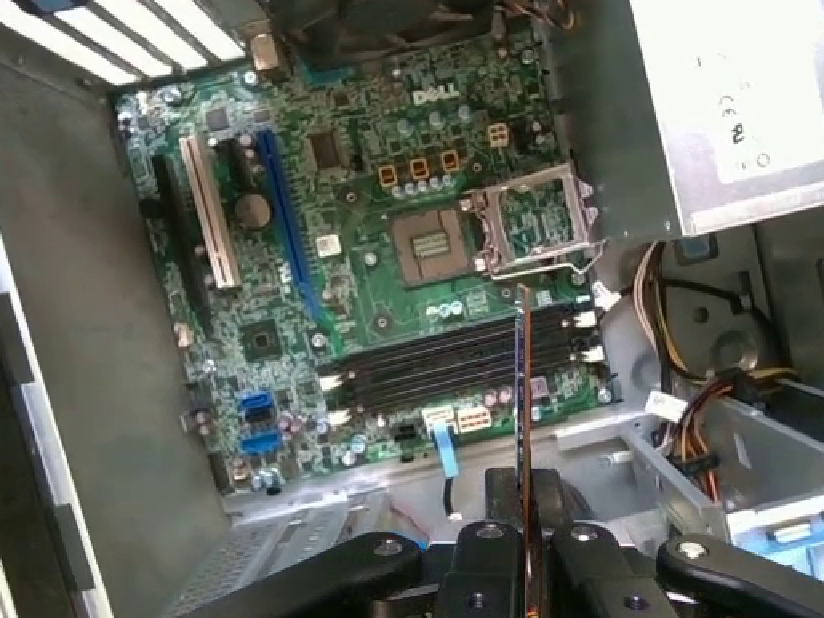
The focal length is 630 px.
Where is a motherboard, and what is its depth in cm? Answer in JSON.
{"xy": [351, 221], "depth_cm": 36.7}
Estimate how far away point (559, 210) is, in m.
0.369
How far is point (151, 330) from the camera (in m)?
0.350
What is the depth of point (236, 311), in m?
0.369
